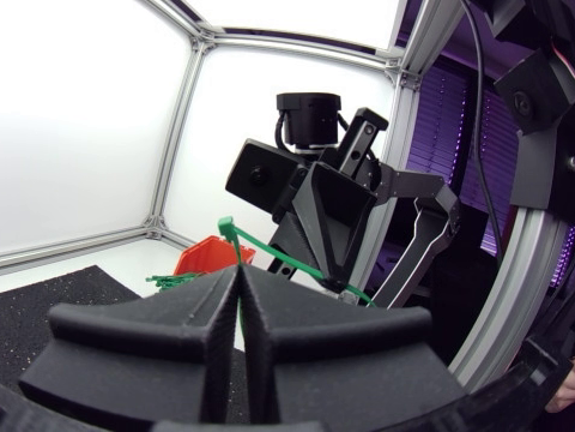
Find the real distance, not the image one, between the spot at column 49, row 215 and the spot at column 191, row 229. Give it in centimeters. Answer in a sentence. The vector from the spot at column 49, row 215 to the spot at column 191, row 229 has a length of 50.3 cm.
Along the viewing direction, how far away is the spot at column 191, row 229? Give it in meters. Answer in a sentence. Seen from the camera, the spot at column 191, row 229 lies at a depth of 0.927 m.
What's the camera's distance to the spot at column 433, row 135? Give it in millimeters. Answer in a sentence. The spot at column 433, row 135 sits 2231 mm from the camera.
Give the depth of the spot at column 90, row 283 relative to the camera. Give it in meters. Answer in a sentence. From where the picture was taken, the spot at column 90, row 283 is about 0.486 m away.
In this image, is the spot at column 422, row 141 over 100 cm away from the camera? yes
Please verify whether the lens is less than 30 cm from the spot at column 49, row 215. no
